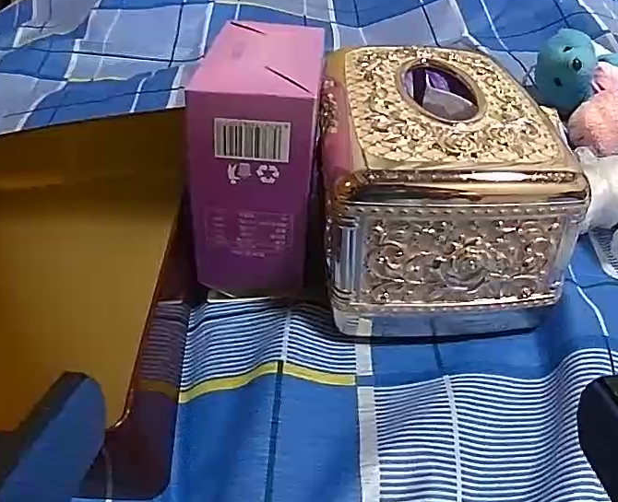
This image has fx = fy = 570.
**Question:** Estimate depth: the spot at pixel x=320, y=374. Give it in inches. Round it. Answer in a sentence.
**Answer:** Relative to the camera, the spot at pixel x=320, y=374 sits at a depth of 11 inches.

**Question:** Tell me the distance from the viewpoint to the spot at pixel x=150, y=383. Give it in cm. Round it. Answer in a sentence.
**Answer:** From the viewpoint of this photo, the spot at pixel x=150, y=383 is 23 centimeters away.

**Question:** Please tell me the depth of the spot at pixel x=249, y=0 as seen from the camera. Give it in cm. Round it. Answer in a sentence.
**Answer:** The estimated depth of the spot at pixel x=249, y=0 from the camera is 75 centimeters.

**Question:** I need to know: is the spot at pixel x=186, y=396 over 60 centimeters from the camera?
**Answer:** no

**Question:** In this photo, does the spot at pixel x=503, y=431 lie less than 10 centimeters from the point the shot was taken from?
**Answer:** no

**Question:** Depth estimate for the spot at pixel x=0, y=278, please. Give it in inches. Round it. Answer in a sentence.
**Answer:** Seen from the camera, the spot at pixel x=0, y=278 lies at a depth of 14 inches.

